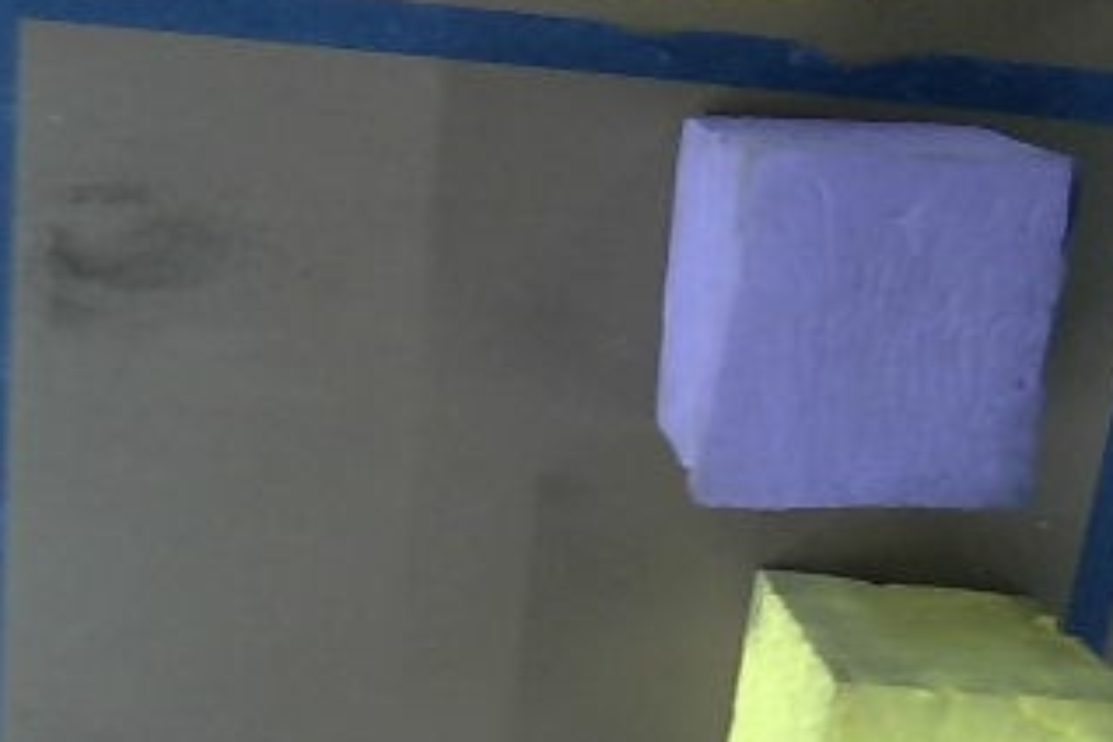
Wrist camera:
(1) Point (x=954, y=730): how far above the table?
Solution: It's 6.0 cm up.
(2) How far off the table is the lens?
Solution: The camera is at 32.3 cm.
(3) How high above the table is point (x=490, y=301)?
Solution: Its height is 0.0 cm.
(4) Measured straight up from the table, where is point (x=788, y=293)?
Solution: Its height is 5.9 cm.
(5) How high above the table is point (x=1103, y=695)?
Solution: Its height is 5.7 cm.
